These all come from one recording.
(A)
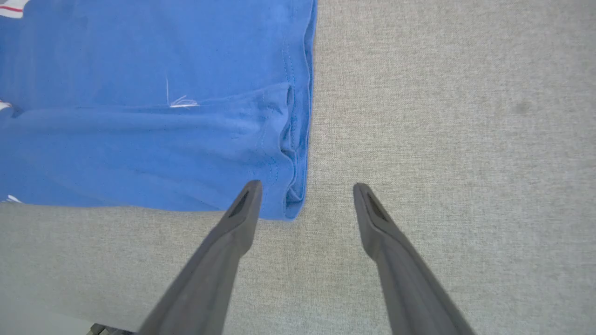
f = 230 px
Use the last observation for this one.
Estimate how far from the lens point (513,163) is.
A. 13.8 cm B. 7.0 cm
A
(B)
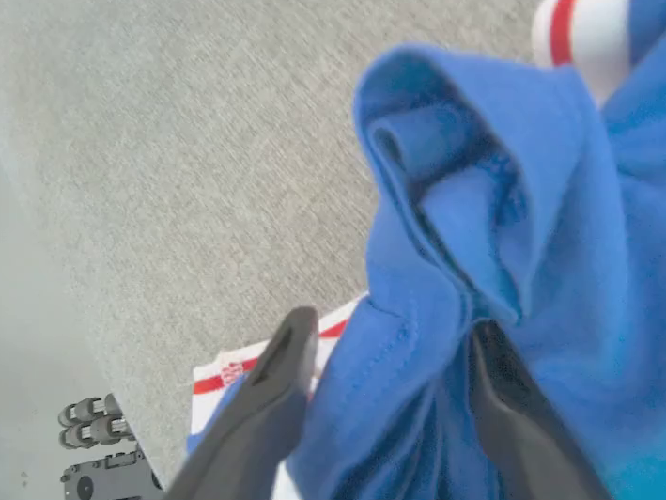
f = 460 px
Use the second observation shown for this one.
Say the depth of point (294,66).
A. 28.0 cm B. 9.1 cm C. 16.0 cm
C
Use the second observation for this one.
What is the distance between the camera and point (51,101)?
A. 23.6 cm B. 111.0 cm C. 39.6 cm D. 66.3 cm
A
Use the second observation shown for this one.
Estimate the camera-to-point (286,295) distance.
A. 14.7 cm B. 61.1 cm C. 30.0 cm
A
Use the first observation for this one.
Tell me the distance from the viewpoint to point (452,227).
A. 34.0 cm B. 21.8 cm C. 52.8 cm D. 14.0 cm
D
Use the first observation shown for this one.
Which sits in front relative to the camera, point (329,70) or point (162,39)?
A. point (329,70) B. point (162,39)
A
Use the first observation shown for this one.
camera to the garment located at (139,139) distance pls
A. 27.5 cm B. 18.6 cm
B
